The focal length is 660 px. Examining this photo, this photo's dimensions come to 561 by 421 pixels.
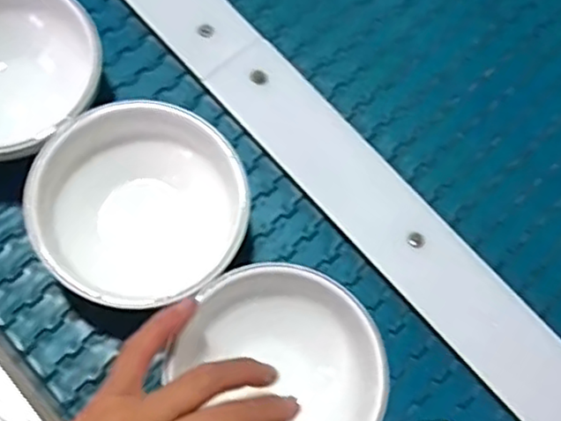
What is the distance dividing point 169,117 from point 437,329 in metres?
0.209

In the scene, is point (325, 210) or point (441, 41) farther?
point (441, 41)

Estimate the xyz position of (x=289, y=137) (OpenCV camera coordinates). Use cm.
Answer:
(0.6, -4.8, 44.1)

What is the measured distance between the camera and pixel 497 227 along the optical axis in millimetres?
439

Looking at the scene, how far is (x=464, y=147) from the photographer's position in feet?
1.498

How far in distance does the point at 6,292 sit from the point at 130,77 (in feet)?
0.524

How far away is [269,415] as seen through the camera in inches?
12.61

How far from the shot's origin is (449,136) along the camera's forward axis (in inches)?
18.03

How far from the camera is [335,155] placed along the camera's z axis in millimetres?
442

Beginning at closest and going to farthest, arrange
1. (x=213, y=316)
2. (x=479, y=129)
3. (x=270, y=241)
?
(x=213, y=316) < (x=270, y=241) < (x=479, y=129)

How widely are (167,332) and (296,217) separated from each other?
135 mm

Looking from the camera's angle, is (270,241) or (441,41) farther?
(441,41)

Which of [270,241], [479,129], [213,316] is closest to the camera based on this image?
[213,316]

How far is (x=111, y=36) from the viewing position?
0.444 meters

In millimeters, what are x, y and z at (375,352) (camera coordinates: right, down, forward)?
(50, 75, 352)

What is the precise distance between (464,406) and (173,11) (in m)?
0.320

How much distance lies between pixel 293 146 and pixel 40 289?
0.182m

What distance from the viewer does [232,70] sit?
0.448m

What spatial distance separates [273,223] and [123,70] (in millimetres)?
144

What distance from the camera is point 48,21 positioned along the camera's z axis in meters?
0.391

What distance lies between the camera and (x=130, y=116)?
14.85 inches

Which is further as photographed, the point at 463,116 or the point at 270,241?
the point at 463,116

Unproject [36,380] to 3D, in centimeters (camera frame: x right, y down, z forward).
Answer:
(-13.8, 9.7, 37.4)
